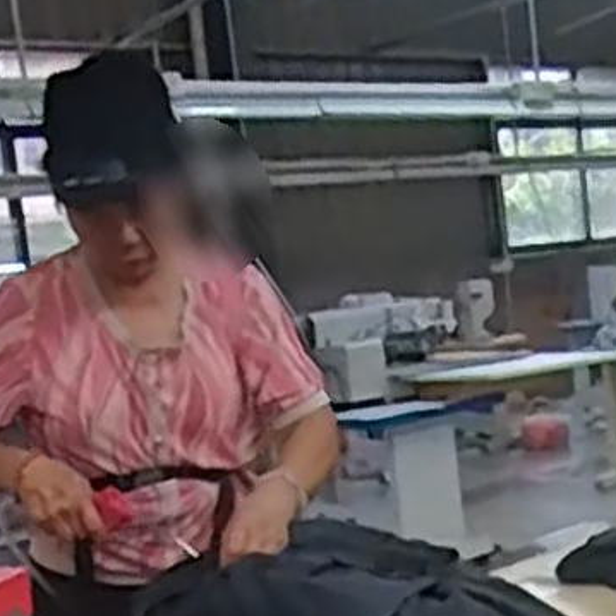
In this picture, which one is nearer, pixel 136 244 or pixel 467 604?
pixel 467 604

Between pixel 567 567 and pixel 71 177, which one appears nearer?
pixel 71 177

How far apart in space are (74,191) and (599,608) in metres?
0.881

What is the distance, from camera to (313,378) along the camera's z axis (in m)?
1.646

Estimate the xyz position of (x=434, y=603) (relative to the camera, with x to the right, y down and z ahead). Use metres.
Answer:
(0.133, 0.310, 1.246)

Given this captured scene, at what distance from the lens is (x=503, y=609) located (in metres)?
1.268

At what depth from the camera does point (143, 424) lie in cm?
157.7

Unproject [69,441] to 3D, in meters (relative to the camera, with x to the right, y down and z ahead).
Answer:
(-0.308, 0.174, 1.567)

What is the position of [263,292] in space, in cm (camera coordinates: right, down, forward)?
(-6.1, -2.0, 165.9)

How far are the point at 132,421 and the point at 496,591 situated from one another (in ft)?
1.778

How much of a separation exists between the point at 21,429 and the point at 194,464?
22.8 centimetres

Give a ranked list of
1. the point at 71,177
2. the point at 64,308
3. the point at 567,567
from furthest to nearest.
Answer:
the point at 567,567, the point at 64,308, the point at 71,177

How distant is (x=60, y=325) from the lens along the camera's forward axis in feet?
5.068

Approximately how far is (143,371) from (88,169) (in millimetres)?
279

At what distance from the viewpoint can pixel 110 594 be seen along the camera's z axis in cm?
157.0

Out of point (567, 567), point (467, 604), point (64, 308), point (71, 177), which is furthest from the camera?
point (567, 567)

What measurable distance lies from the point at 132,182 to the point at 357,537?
1.613 ft

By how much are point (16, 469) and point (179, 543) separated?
236 millimetres

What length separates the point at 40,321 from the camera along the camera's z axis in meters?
1.532

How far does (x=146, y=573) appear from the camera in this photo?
1574 millimetres

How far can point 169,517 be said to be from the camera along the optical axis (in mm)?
1559

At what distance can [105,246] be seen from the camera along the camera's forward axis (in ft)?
4.877

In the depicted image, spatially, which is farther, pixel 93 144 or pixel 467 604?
pixel 93 144
